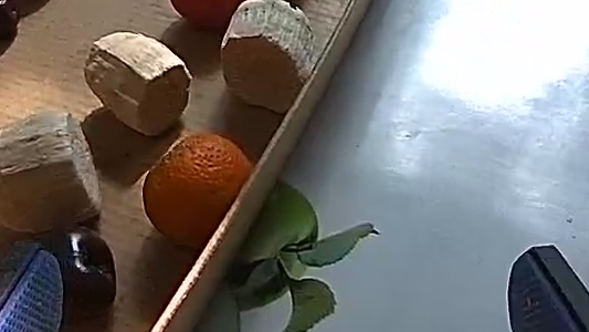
Reading the image from its top edge downward, does the tan chunk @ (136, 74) come after the orange @ (197, 179)?
No.

If the image were cropped to keep only x >= width / 2, would the orange @ (197, 179) be cut out?
Yes.

